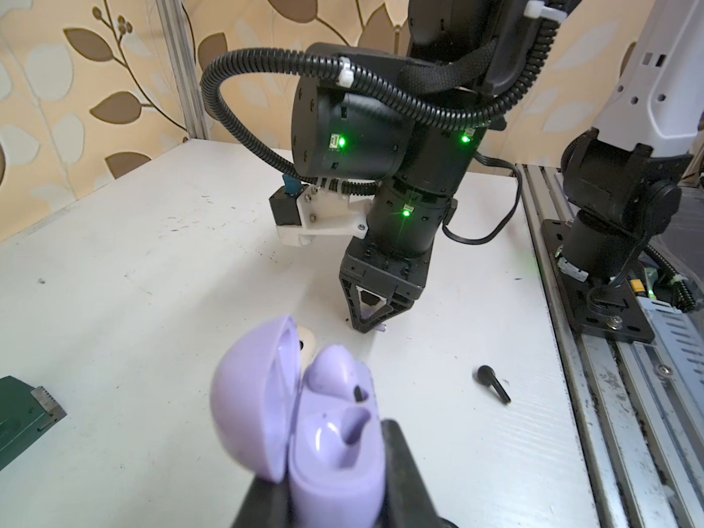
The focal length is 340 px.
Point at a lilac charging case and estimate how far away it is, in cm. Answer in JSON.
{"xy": [293, 425], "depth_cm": 7.9}
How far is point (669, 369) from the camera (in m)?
0.29
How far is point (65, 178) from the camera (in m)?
0.56
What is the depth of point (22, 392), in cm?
26.2
